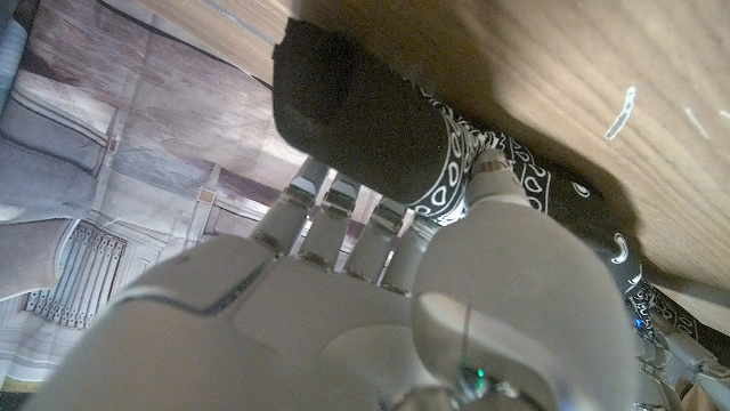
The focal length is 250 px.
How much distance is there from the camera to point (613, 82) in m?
0.088

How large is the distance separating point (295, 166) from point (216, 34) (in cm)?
22.7

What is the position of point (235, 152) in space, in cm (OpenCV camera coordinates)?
(-25.7, -11.0, 48.4)

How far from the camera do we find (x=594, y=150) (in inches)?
5.17

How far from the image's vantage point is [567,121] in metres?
0.121

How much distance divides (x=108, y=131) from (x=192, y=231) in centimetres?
21.3

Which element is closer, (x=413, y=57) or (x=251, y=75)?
(x=413, y=57)

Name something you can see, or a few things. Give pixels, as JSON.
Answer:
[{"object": "dark roll", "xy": [365, 126]}]

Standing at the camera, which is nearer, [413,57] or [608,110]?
[608,110]

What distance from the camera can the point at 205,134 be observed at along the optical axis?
472 millimetres

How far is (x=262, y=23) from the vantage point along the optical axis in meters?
0.206

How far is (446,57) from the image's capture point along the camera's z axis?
122 millimetres

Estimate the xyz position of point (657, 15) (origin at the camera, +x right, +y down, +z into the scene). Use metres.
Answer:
(0.073, -0.046, 0.064)

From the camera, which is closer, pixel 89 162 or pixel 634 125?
pixel 634 125

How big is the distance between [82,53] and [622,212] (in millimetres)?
740

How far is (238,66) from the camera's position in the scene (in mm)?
458

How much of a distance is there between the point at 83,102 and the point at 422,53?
610 millimetres

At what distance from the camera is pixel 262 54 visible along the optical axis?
11.70 inches
